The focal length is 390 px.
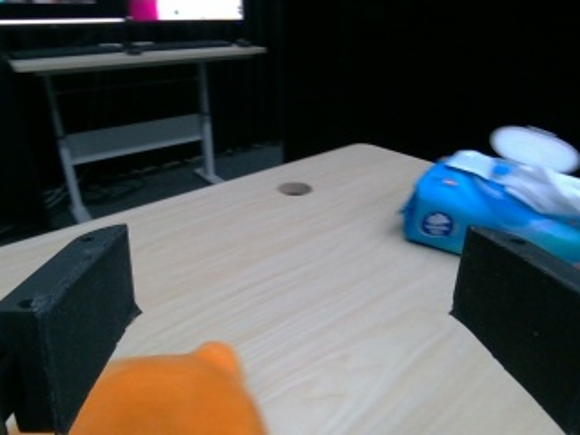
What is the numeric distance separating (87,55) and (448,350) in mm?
1705

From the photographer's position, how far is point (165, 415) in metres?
0.15

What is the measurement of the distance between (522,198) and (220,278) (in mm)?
300

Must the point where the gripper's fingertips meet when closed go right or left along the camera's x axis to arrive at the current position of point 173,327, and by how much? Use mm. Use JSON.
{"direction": "left", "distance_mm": 98}

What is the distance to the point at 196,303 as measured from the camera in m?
0.35

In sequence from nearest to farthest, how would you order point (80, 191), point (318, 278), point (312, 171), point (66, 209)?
point (318, 278) < point (312, 171) < point (66, 209) < point (80, 191)

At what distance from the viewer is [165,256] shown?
41.1 centimetres

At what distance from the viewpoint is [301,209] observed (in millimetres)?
514

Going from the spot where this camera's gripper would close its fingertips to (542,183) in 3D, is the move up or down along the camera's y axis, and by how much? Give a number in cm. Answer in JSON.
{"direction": "up", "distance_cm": 3.9}

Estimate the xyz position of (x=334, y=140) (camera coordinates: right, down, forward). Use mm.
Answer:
(156, -276, 1430)

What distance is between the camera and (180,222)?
0.47 m

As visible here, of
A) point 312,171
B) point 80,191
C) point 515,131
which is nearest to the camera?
point 515,131

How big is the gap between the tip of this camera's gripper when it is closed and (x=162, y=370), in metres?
0.10

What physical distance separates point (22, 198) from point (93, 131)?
0.51 meters

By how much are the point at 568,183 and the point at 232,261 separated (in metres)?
0.32

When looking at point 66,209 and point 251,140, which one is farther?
point 251,140

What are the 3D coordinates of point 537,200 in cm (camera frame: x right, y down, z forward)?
(23.0, -1.6, 38.4)

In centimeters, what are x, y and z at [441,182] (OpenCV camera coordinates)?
(15.6, -3.7, 42.2)

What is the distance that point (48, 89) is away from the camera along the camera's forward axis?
1579 millimetres

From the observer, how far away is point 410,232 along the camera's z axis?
438mm

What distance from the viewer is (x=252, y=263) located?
1.319 feet

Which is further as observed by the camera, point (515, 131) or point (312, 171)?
point (312, 171)

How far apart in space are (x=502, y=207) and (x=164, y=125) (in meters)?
1.89

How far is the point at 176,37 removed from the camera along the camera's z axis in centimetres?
207.4

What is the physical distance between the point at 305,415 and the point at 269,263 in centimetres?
17.2

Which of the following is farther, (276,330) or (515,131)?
(515,131)

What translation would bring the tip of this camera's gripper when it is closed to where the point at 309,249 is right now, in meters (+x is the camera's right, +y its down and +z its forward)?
(0.019, 0.027, 0.316)
